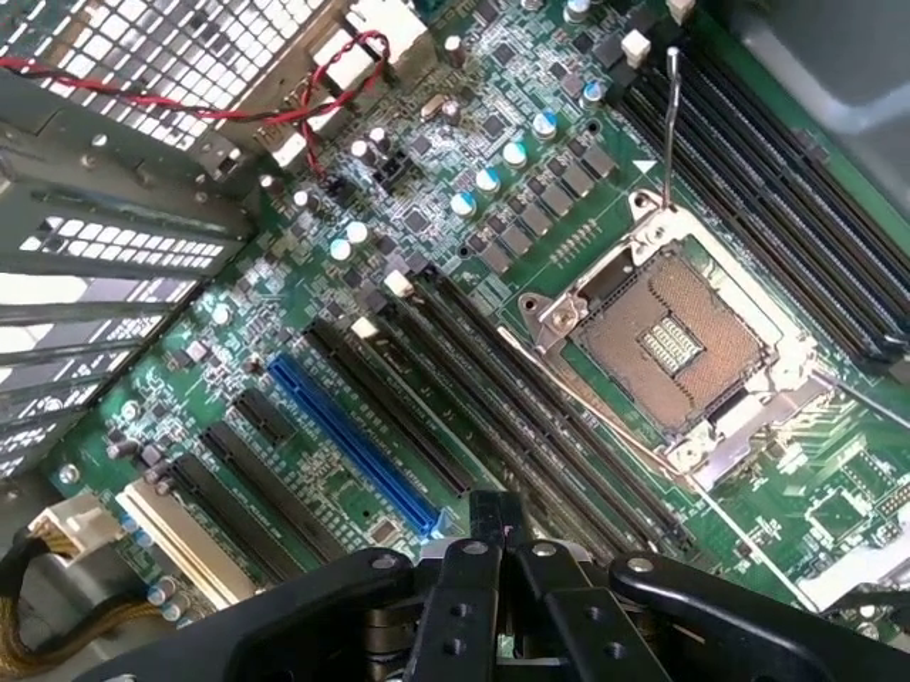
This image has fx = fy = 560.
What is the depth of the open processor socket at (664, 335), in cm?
20.4
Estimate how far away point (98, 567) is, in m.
0.236
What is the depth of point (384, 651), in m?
0.099
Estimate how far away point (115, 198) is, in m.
0.148
